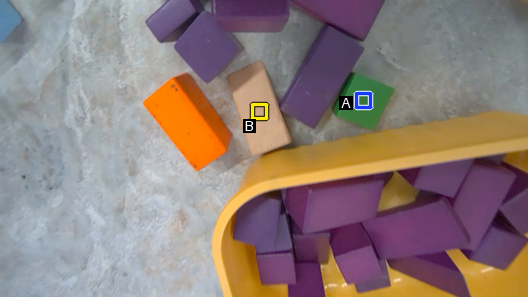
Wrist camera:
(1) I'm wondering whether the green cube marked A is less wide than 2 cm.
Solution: No.
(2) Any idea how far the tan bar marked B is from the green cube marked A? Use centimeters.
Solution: 7.1
